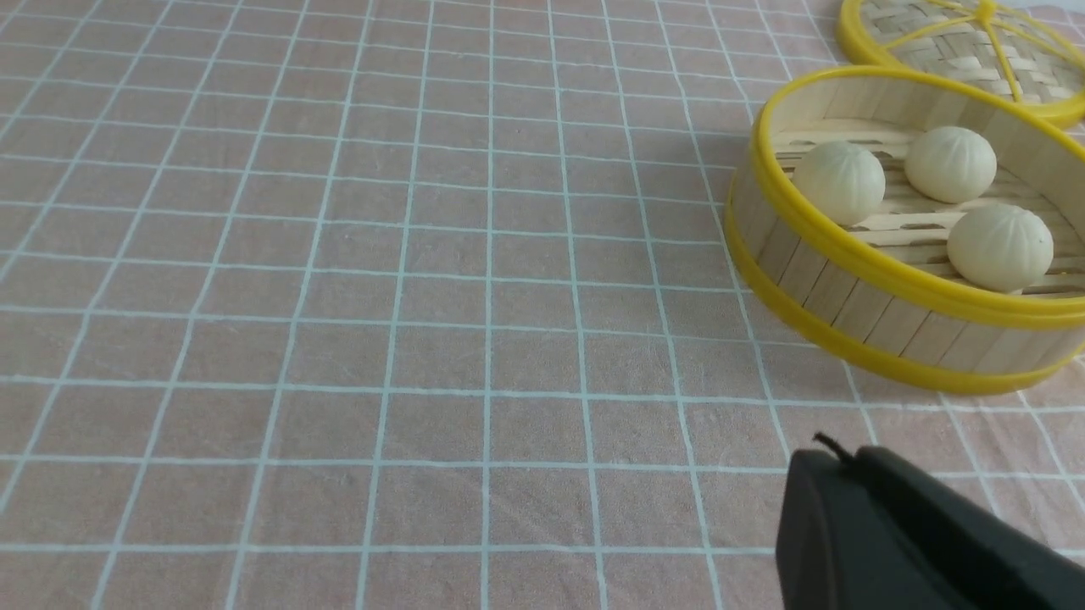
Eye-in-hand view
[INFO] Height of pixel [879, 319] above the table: 33 millimeters.
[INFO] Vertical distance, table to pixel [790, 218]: 56 millimeters.
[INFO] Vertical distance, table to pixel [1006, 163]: 31 millimeters.
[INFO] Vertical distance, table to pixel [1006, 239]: 57 millimeters.
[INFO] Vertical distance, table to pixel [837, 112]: 35 millimeters.
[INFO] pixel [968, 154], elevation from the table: 58 millimeters.
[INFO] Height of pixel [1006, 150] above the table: 39 millimeters.
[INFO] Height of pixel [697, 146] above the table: 0 millimeters.
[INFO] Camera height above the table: 302 millimeters.
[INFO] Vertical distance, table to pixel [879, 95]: 47 millimeters.
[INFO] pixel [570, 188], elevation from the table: 0 millimeters.
